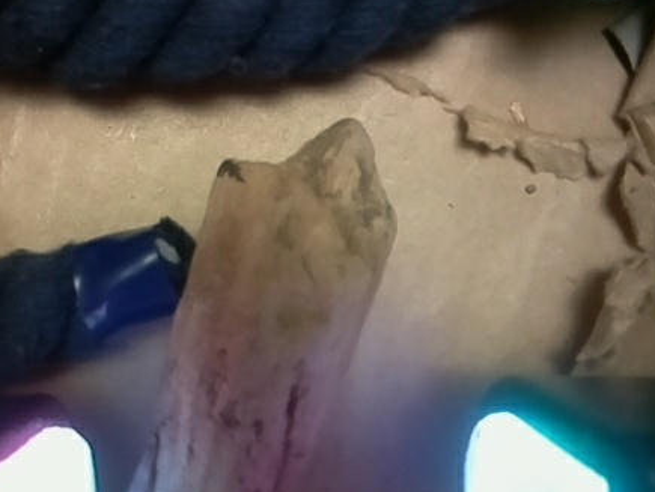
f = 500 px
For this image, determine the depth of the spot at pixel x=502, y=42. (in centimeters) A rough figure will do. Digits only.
8
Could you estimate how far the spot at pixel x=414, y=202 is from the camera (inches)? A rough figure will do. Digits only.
3
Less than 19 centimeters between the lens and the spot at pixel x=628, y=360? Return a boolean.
true
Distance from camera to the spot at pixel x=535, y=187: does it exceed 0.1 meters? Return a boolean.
false
